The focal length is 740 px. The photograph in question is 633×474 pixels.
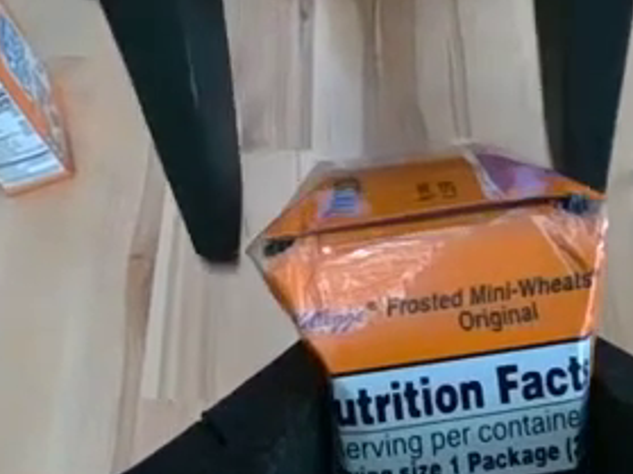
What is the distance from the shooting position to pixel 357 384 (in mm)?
81

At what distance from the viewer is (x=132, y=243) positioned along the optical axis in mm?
441

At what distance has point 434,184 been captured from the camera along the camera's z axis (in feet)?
0.296

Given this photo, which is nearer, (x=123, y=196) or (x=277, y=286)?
(x=277, y=286)

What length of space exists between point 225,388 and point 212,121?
0.302 m

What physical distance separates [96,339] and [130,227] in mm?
68

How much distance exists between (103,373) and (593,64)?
1.170 ft

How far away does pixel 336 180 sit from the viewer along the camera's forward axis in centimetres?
9.6

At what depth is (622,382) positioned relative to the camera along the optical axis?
0.081m

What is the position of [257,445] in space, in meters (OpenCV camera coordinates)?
(-0.005, 0.020, 0.070)

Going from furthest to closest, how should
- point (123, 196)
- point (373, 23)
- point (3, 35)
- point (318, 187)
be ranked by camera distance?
point (373, 23) → point (123, 196) → point (3, 35) → point (318, 187)

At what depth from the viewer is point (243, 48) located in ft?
1.625

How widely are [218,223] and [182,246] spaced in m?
0.331

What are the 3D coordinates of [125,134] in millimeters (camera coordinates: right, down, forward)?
(-118, -64, 473)

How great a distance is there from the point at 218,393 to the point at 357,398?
0.330 metres

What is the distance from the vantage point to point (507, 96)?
46.6cm

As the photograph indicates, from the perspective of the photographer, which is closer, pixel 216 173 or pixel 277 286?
pixel 277 286

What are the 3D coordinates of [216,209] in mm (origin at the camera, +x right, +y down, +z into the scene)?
(-15, -4, 112)

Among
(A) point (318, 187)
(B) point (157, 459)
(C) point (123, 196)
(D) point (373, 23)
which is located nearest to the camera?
(B) point (157, 459)

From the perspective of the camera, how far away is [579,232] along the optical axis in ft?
0.264

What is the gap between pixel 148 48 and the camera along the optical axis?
4.47 inches

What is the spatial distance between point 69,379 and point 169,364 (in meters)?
0.054

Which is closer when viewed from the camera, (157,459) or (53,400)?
(157,459)
